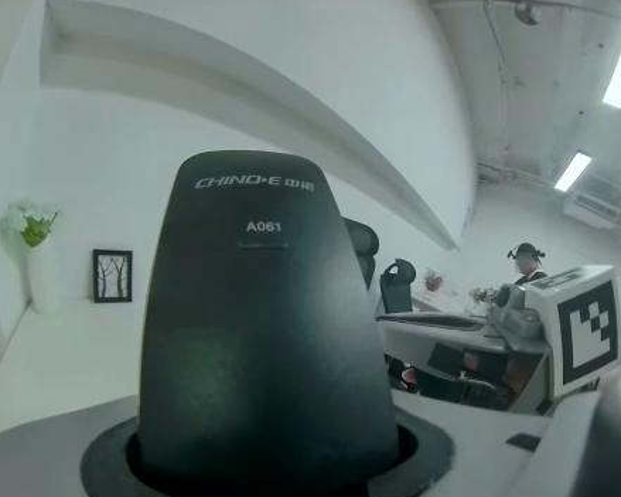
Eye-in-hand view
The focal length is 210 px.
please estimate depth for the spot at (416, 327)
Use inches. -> 6.0 inches
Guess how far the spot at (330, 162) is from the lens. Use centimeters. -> 95.6 centimeters
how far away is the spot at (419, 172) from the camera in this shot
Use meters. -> 1.340 meters
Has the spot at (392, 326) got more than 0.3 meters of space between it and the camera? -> No
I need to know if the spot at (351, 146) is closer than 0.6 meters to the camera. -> No
